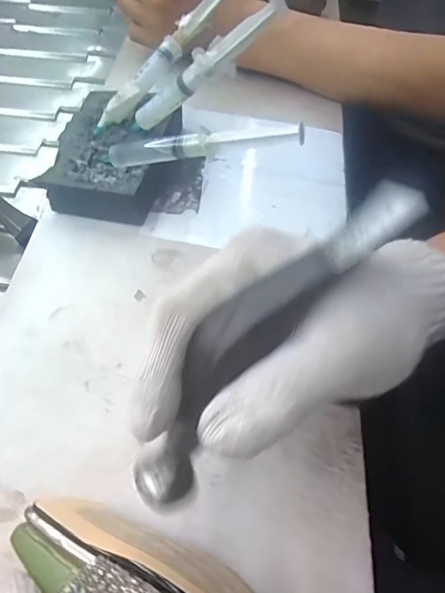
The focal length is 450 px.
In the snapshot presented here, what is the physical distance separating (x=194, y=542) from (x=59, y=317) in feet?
0.570

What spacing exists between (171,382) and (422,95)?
39.8 centimetres

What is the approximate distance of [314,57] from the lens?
445 millimetres

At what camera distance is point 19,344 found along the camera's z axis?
1.012ft

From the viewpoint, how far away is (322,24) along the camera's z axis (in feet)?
1.447

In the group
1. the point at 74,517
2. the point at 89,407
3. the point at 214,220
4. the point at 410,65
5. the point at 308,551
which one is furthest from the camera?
the point at 410,65

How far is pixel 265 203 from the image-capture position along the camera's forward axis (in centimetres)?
38.6

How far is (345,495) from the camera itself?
0.842ft

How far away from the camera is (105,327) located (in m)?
0.317

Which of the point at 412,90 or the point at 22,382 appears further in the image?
the point at 412,90

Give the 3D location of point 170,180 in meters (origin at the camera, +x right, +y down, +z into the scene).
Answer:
(-0.045, -0.100, 0.396)

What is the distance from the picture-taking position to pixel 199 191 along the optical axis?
0.390 meters

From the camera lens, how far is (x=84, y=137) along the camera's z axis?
14.92 inches

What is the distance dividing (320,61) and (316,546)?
420 mm

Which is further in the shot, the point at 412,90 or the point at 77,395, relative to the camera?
the point at 412,90

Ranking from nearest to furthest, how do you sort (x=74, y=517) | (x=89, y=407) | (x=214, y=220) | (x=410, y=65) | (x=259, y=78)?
(x=74, y=517), (x=89, y=407), (x=214, y=220), (x=410, y=65), (x=259, y=78)

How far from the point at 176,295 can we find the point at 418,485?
0.410m

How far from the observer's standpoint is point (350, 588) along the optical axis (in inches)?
9.16

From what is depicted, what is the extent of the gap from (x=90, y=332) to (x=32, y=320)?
43 mm

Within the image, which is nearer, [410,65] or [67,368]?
[67,368]

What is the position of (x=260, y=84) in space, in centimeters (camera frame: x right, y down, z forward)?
(4.1, -22.7, 48.8)

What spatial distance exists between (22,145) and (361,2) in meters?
2.014

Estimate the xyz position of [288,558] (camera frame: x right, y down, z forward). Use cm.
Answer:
(3.5, 14.0, 24.1)
